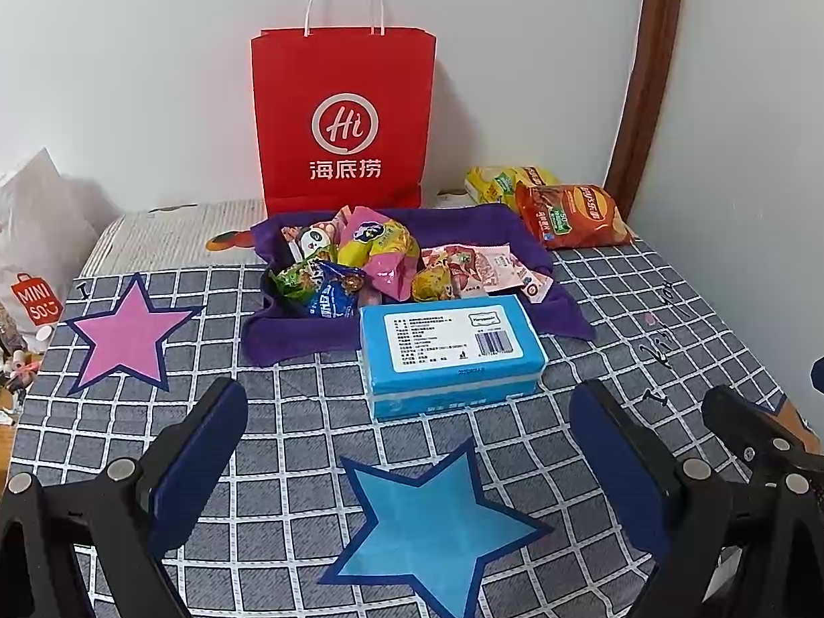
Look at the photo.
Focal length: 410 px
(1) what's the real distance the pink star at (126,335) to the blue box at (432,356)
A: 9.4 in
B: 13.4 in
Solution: B: 13.4 in
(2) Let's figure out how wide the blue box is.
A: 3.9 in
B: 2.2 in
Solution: A: 3.9 in
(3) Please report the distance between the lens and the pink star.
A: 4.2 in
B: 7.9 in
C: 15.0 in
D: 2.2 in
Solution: C: 15.0 in
